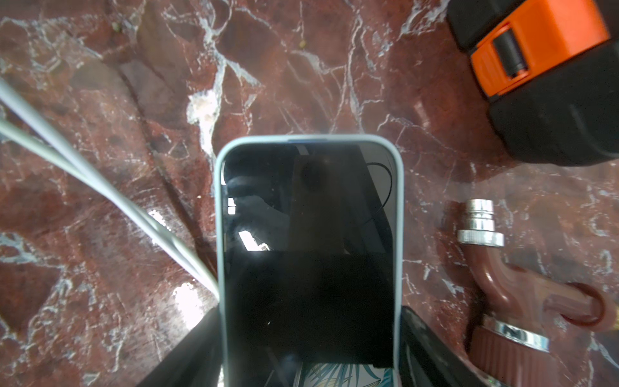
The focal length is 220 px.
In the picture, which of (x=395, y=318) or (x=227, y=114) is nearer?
(x=395, y=318)

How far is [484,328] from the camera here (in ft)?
0.439

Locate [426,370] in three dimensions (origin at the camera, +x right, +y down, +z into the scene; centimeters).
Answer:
(3.8, 5.3, 6.9)

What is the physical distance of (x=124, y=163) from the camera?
13.4cm

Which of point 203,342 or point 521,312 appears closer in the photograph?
point 203,342

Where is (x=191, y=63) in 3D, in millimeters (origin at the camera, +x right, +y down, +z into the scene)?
(-78, -80, 144)

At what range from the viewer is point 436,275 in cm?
14.9

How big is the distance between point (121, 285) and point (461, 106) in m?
0.255

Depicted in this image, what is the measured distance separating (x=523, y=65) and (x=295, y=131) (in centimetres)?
13.7

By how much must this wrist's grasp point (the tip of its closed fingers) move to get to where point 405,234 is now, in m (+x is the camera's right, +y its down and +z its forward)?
(0.066, -0.023, 0.054)

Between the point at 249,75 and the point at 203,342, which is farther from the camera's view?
the point at 249,75

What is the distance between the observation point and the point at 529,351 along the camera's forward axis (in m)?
0.117

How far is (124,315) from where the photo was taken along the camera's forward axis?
12.9cm

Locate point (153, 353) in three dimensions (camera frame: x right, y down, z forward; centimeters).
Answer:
(-9.3, 9.1, 12.9)

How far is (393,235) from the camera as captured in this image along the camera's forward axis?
3.43 inches

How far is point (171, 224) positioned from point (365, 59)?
168 mm

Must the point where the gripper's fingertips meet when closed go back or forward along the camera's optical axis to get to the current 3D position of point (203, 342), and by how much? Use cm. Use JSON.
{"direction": "back", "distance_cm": 2.1}

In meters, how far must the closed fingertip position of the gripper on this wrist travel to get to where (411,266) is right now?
0.088

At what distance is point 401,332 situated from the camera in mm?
85

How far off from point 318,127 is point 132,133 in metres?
0.119

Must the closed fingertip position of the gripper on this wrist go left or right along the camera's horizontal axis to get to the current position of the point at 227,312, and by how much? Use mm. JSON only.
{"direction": "left", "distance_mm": 34}

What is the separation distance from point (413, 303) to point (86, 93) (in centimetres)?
24.7

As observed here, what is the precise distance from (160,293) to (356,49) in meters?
0.200

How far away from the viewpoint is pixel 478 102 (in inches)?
6.40

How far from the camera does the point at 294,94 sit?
149 mm
